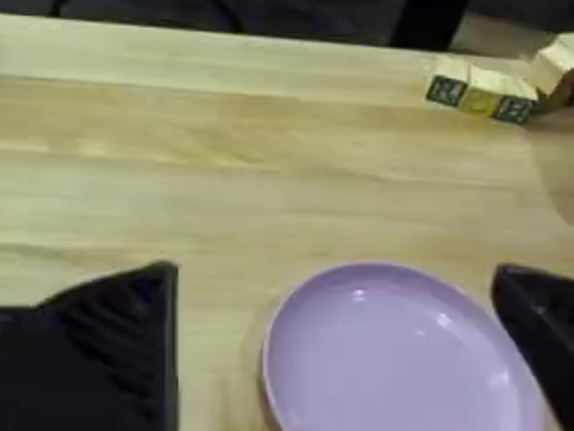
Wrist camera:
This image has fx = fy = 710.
sensor-to-spot at pixel (20,294) distance (mm) ... 466
sensor-to-spot at pixel (159,134) distance (mm) ... 590
sensor-to-spot at pixel (247,312) distance (mm) ... 498
sensor-to-spot at pixel (529,187) distance (mm) ... 639
sensor-to-spot at pixel (527,206) distance (mm) ... 623
sensor-to-spot at pixel (347,85) distance (mm) ... 681
viewer distance to the spot at pixel (275,175) (mm) ... 587
